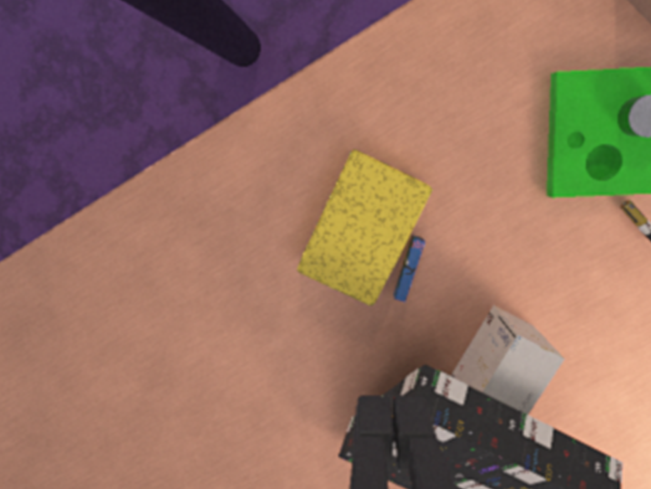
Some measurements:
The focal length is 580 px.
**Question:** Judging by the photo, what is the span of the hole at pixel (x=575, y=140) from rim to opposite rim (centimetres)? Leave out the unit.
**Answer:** 1.4

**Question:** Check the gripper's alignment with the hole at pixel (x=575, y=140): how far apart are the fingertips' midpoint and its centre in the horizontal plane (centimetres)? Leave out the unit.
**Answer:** 18.8

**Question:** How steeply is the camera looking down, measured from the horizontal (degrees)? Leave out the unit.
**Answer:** 79

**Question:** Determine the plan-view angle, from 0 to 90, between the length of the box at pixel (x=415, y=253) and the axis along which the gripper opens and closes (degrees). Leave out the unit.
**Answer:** 74

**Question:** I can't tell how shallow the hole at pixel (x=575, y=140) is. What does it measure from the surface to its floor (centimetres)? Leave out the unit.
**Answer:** 0.5

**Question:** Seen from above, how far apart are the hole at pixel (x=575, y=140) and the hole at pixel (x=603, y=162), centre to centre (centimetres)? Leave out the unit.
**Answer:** 3.1

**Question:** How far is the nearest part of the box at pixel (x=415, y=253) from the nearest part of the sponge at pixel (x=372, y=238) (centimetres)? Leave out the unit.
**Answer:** 0.8

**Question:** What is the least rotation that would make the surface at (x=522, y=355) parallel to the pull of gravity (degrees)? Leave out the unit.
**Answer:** 90

